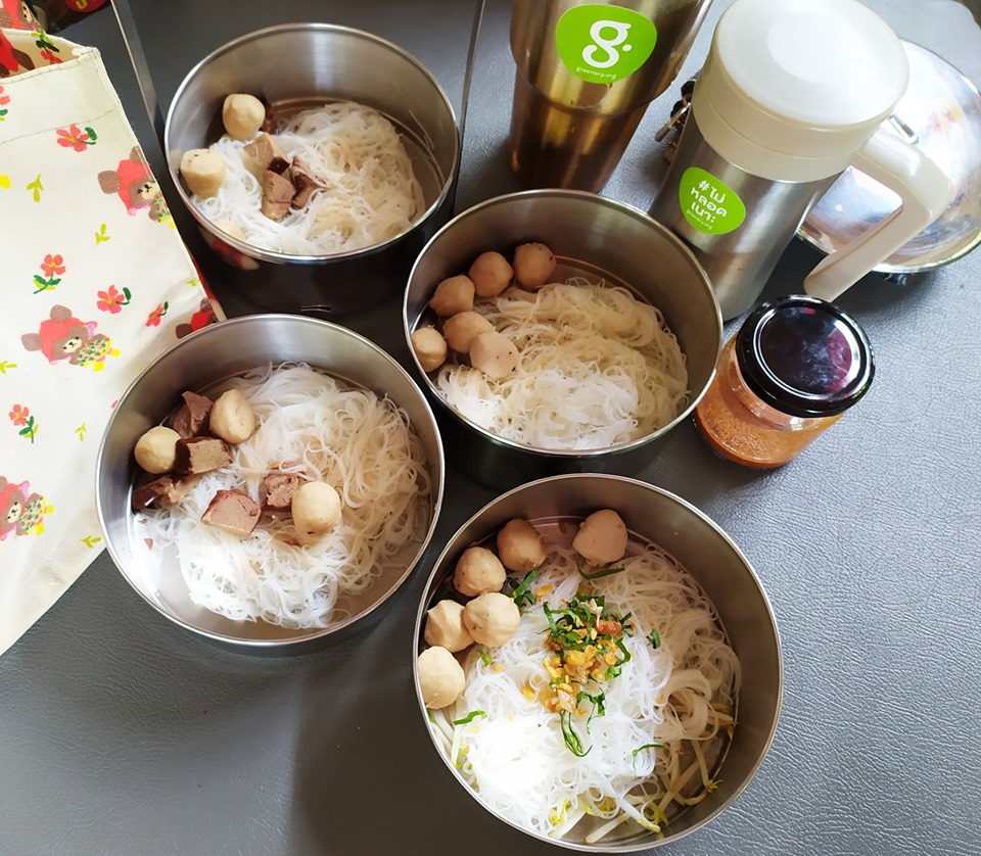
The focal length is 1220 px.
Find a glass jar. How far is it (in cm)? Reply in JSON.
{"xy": [785, 381], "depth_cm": 49.2}
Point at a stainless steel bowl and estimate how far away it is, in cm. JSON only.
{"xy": [709, 575], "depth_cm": 49.9}
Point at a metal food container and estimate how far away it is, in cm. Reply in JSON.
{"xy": [206, 378], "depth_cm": 52.4}
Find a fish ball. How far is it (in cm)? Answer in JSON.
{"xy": [439, 677], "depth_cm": 45.1}
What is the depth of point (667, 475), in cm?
54.5
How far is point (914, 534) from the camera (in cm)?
54.9
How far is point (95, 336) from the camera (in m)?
0.469
